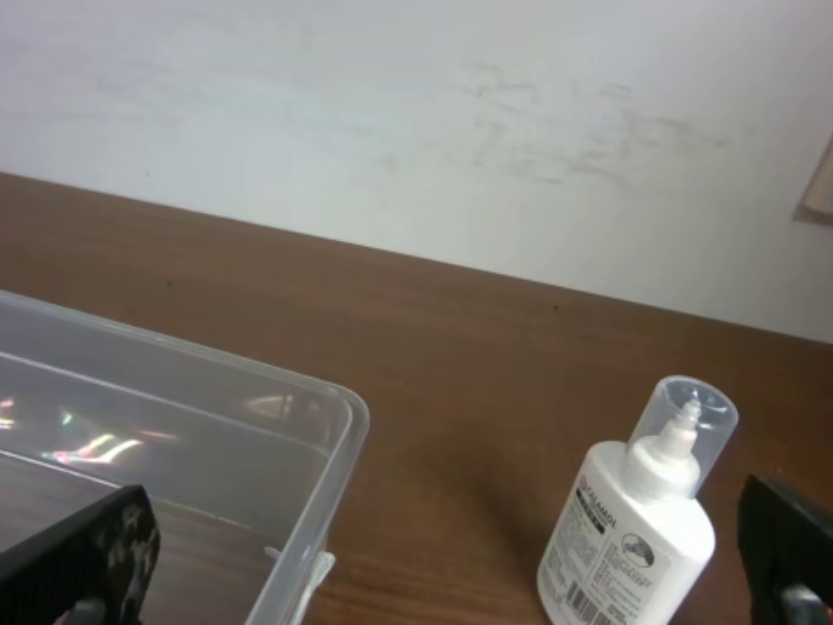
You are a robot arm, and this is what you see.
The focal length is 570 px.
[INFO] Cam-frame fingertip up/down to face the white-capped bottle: down
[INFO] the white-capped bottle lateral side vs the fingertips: right
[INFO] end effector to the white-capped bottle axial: 90 mm
